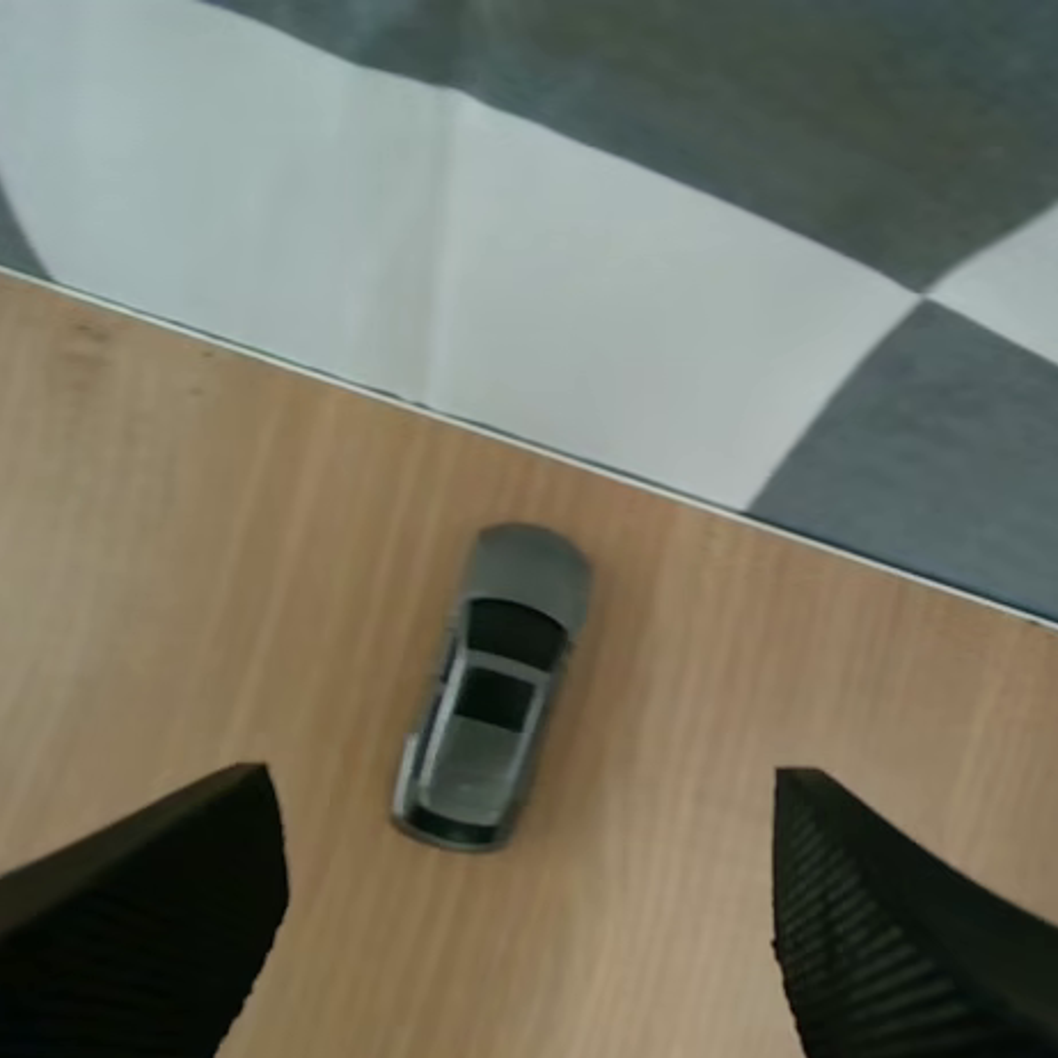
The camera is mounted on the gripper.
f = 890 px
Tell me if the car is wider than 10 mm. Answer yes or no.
Yes.

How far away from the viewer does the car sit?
170 mm.

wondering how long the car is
66 mm.

